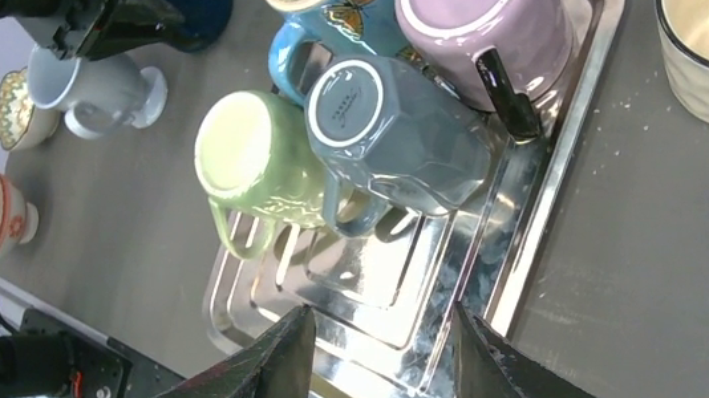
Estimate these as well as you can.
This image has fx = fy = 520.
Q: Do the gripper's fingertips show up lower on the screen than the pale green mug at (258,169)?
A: yes
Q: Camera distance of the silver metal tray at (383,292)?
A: 37.9 centimetres
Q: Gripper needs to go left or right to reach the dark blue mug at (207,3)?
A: left
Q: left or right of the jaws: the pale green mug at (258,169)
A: left
